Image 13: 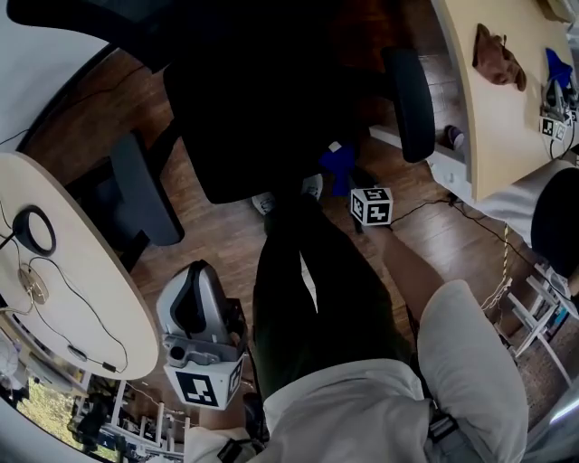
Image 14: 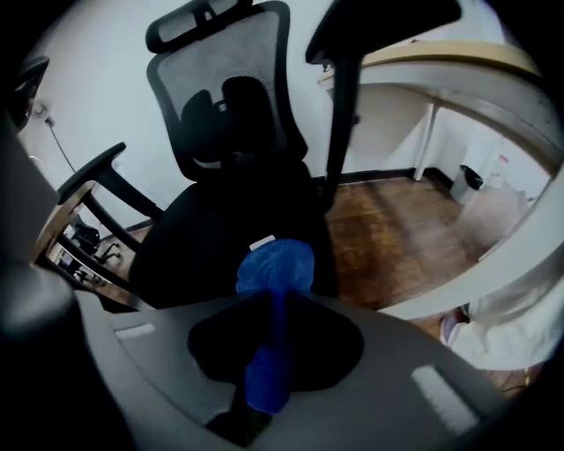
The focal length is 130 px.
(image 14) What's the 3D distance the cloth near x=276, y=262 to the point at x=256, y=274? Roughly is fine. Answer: It comes to 2 centimeters.
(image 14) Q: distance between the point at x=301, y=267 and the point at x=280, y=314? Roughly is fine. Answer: roughly 4 centimeters
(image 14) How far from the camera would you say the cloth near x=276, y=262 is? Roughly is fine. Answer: Estimated at 11 centimeters.
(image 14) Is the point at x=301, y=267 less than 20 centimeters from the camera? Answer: yes
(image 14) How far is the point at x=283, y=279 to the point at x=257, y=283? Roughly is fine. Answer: Straight line: 2 centimeters.
